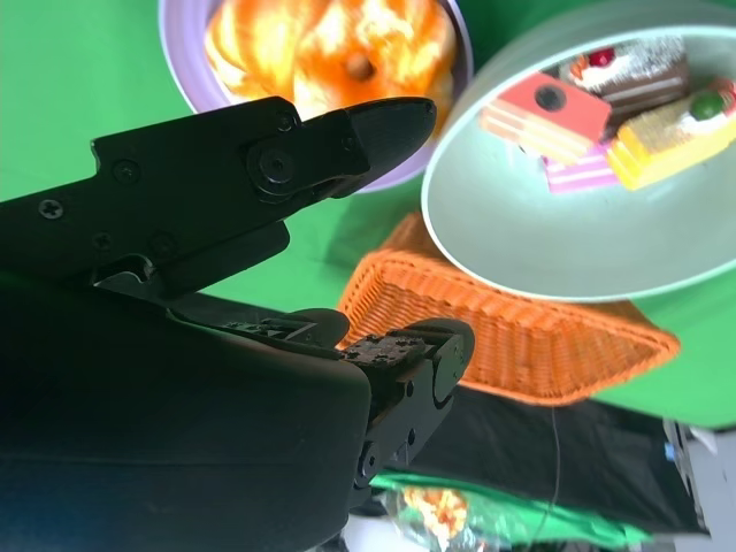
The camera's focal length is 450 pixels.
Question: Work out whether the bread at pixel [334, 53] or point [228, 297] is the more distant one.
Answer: point [228, 297]

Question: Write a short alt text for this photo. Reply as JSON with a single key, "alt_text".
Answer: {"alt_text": "A black robotic gripper over a green surface with an orange woven basket, a pale bowl of toy cake slices and a purple-rimmed container of orange and white items."}

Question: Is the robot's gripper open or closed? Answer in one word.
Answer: Open

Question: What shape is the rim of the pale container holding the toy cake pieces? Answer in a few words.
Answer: Round, a curved circular rim

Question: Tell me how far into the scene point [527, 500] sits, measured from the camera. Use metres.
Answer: 0.938

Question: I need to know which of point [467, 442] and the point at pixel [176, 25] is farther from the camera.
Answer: point [467, 442]

